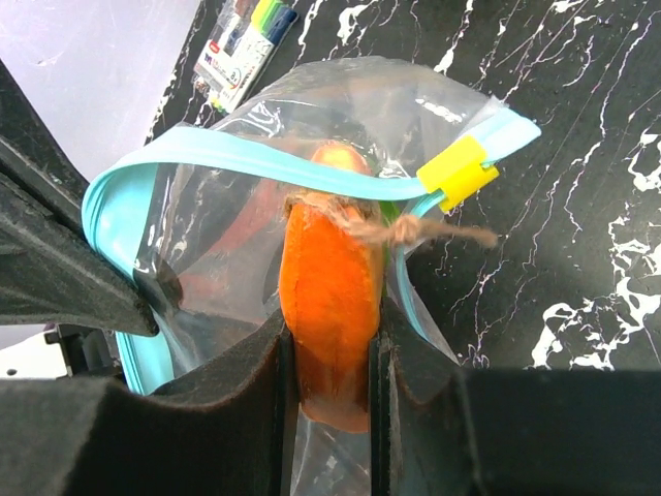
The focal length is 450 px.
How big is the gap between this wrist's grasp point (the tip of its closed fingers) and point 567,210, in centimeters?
24.3

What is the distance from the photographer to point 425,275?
37.7 cm

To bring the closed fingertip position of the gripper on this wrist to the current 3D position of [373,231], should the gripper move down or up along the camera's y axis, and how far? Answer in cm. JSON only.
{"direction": "up", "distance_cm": 2.2}

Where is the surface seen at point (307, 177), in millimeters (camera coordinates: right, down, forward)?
(-5, -16, 100)

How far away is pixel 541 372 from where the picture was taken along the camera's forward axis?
34 mm

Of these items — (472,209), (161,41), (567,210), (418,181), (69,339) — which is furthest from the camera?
(161,41)

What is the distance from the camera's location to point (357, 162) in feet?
0.361

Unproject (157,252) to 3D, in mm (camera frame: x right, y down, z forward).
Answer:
(-43, 1, 114)

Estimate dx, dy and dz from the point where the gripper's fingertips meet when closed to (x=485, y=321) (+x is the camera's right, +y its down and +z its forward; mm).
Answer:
(119, 39, 193)

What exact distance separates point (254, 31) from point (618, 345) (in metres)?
0.482

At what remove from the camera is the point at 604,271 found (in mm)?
297

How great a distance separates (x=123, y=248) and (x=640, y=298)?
31.1 centimetres

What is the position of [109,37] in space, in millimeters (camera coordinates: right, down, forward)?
(-278, -267, 586)

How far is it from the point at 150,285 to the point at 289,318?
35 mm

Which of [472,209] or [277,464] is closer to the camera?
[277,464]

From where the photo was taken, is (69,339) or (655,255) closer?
(655,255)

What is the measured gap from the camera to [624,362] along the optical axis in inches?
11.20

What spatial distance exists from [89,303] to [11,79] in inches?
2.40

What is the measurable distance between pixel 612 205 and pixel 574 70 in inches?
4.19

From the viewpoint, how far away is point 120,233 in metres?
0.111

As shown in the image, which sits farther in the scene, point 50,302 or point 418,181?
point 50,302

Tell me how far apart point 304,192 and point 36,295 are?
3.33 inches

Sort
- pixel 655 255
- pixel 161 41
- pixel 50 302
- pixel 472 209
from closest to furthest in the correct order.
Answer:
pixel 50 302, pixel 655 255, pixel 472 209, pixel 161 41

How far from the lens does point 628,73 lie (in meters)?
0.300

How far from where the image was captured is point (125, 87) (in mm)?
629

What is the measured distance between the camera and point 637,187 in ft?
0.953

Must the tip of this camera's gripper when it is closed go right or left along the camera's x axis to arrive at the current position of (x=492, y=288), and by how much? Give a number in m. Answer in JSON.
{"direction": "right", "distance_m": 0.124}
